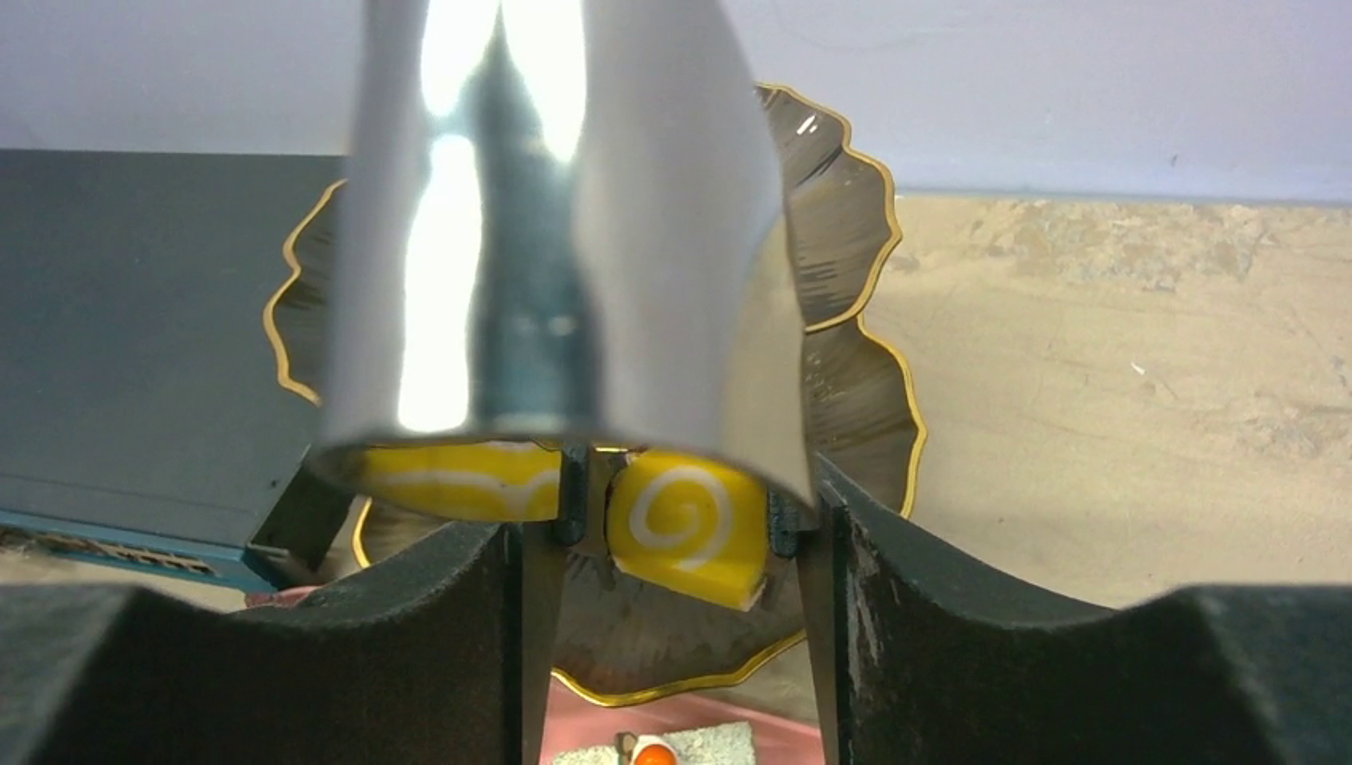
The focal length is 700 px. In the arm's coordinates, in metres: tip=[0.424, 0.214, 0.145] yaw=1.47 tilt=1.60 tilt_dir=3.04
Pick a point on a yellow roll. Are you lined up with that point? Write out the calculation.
Yellow roll: at (687, 537)
Going straight down, the gripper lands at: (717, 654)
Error right in the image: about 0.002 m
Error up in the image: about -0.023 m (measured parallel to the ground, though from here the point appears above the landing spot)
Image right, in the arm's axes = (cos(yaw), sin(yaw)) = (cos(1.47), sin(1.47)) = (0.101, 0.995)
Image up, in the arm's axes = (-sin(yaw), cos(yaw)) = (-0.995, 0.101)
Move = error right * image right + error up * image up = 0.002 * (0.101, 0.995) + (-0.023) * (-0.995, 0.101) = (0.023, 0.000) m
Goal = tip + move = (0.424, 0.214) + (0.023, 0.000) = (0.447, 0.214) m
Distance to move = sqrt(0.023^2 + 0.000^2) = 0.023 m
Lined up (within 0.02 m)? 0.023 >= 0.02, so no
